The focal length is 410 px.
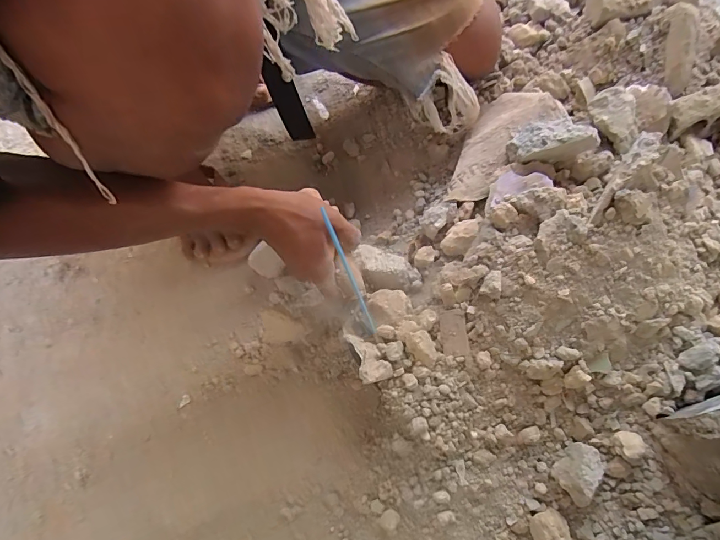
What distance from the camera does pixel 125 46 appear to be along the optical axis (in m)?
0.198

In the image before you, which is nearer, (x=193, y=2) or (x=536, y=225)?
(x=193, y=2)

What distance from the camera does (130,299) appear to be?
1.991ft

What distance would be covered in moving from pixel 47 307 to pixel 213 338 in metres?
0.246

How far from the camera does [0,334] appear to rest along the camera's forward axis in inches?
23.69

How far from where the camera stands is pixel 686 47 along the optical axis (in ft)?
1.694

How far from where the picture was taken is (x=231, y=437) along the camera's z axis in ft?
1.630

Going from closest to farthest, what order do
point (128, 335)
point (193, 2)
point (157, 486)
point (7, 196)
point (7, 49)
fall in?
point (193, 2) < point (7, 49) < point (7, 196) < point (157, 486) < point (128, 335)

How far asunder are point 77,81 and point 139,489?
17.57 inches

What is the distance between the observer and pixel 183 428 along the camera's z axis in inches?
20.07

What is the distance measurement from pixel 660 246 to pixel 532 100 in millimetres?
243

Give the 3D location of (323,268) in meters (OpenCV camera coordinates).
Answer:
(-0.034, 0.000, 0.423)

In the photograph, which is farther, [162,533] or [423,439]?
[162,533]

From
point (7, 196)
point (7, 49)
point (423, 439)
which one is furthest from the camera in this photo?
point (423, 439)

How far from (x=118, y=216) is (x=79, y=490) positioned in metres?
0.348

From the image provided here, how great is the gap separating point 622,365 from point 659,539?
16.7cm

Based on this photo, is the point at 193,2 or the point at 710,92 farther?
the point at 710,92

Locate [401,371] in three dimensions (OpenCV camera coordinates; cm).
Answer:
(4.2, 10.1, 39.6)

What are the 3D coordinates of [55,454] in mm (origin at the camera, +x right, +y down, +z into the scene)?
(-358, 222, 510)

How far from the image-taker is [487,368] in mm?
406

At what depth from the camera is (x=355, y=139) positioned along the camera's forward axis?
656 mm

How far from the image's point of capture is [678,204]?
1.368 ft

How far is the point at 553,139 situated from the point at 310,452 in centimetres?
43.5
